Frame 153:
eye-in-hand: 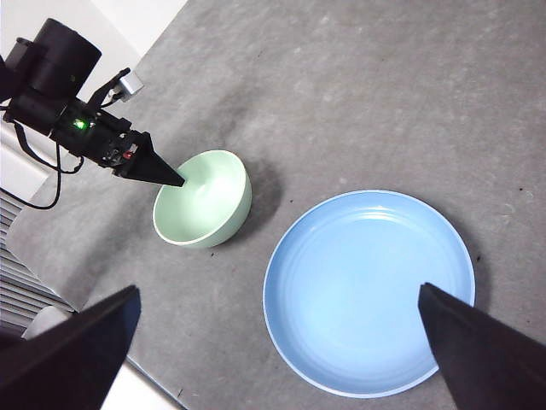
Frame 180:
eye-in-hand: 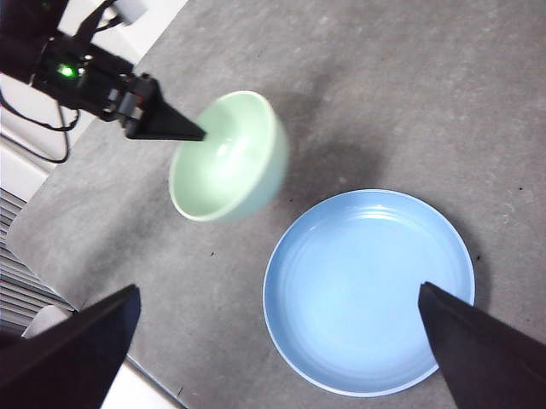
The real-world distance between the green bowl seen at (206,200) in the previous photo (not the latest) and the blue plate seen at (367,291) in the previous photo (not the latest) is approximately 25.8 centimeters.
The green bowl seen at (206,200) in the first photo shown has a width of 13.3 centimeters.
